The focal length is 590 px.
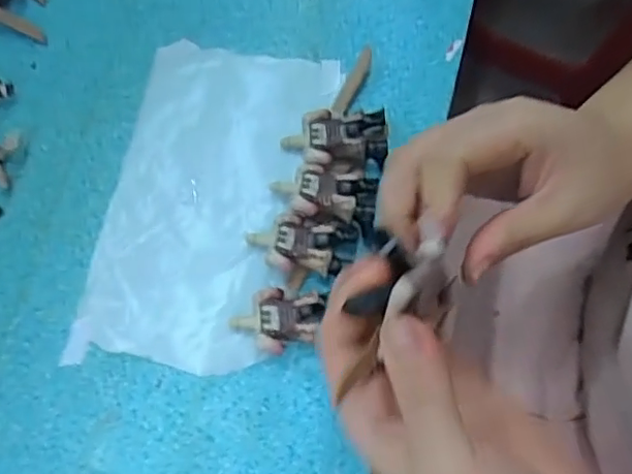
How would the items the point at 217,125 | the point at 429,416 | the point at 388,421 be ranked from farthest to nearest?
the point at 217,125 → the point at 388,421 → the point at 429,416

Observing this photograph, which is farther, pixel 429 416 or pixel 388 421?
pixel 388 421

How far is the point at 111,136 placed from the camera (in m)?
0.348

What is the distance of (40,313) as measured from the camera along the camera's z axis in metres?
0.317

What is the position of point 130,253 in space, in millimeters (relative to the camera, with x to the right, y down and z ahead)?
(-109, 10, 333)

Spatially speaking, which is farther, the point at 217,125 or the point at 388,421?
the point at 217,125

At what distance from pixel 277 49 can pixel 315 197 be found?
0.110m

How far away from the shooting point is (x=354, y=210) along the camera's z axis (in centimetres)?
33.1

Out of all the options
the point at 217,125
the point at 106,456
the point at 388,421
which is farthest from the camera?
the point at 217,125

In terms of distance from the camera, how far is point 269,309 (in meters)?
0.315

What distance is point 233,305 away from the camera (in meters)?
0.328

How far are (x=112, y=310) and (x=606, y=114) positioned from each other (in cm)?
26.5

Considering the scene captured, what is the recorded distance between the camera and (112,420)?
1.007ft

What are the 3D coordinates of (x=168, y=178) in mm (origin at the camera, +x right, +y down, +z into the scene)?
(-90, -35, 345)

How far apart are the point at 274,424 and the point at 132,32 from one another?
0.261 m

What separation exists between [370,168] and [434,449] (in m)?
0.192

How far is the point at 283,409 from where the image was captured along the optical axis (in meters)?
0.318

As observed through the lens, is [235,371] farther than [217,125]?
No

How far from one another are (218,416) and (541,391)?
20.9cm

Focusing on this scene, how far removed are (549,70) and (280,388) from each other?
2.800ft

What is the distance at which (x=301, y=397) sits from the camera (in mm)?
321

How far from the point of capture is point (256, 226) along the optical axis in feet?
1.129

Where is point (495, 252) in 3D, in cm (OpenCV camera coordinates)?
(7.3, 0.7, 26.5)
